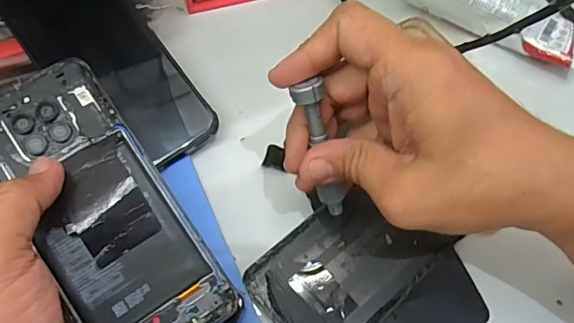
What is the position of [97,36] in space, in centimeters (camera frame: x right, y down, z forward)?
(-12.9, -8.5, 32.4)

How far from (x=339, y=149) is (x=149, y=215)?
102mm

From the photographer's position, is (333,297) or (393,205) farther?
(333,297)

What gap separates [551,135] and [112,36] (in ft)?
0.889

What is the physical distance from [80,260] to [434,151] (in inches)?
6.78

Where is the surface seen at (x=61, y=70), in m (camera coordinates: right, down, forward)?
(-0.119, -0.048, 0.250)

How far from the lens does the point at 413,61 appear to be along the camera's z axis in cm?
20.3

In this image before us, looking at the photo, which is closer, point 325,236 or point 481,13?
point 325,236

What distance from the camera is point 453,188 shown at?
20.6 cm

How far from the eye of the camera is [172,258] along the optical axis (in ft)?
0.786

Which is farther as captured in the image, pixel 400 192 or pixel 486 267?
pixel 486 267

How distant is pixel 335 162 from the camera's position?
0.796 feet

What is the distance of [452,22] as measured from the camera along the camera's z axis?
0.391 m

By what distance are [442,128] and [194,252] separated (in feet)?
0.442

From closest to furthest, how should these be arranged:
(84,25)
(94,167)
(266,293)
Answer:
(94,167) < (266,293) < (84,25)

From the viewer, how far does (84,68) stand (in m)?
0.256

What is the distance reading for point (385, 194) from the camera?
21.8cm

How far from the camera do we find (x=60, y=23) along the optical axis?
0.324m

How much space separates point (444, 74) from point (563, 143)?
2.54 inches

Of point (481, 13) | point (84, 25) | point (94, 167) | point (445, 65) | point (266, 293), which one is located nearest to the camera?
point (445, 65)

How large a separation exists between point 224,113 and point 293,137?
110 mm

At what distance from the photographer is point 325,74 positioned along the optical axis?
9.45 inches

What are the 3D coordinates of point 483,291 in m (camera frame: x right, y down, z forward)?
(0.122, 0.081, 0.298)
